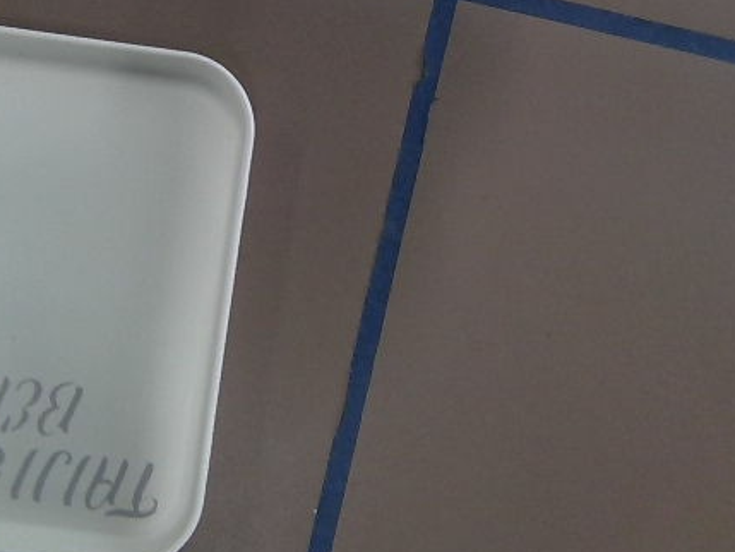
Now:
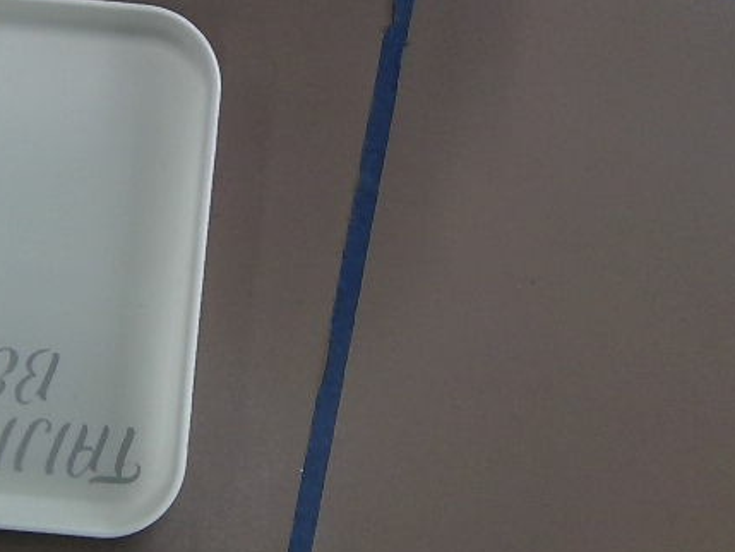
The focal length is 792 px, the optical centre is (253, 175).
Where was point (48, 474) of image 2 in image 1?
[66, 505]
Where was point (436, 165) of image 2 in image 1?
[458, 218]
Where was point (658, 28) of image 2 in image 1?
[678, 94]
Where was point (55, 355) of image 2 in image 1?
[78, 389]
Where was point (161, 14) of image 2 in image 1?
[200, 61]
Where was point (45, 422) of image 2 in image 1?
[65, 454]
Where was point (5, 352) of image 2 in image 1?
[30, 383]
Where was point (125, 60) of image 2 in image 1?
[162, 104]
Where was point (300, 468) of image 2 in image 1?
[314, 510]
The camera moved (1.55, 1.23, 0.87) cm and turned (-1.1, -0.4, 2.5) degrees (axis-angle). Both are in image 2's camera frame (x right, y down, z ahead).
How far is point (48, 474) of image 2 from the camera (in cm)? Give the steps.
Match in image 1: (66, 505)
Lens distortion: small
With the camera's turn undone = (66, 505) rotated by (1.1, 0.4, -2.5) degrees = (87, 494)
Parallax in x = 87 − 48 = 39 px
Pixels from centre = 87 − 253 = -166 px
Depth = (focal length × move right − pixels from centre × move ahead) ÷ parallax = (792 × 1.55 − (-166) × 0.87) ÷ 39 = (1227.6 − (-144.42)) ÷ 39 = 1372.02 ÷ 39 = 35.2 cm
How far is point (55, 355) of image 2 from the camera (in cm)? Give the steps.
Match in image 1: (78, 389)
Lens distortion: small
With the camera's turn undone = (78, 389) rotated by (1.1, 0.4, -2.5) degrees = (94, 380)
Parallax in x = 94 − 55 = 39 px
Pixels from centre = 94 − 253 = -159 px
Depth = (focal length × move right − pixels from centre × move ahead) ÷ parallax = (792 × 1.55 − (-159) × 0.87) ÷ 39 = (1227.6 − (-138.33)) ÷ 39 = 1365.93 ÷ 39 = 35.0 cm
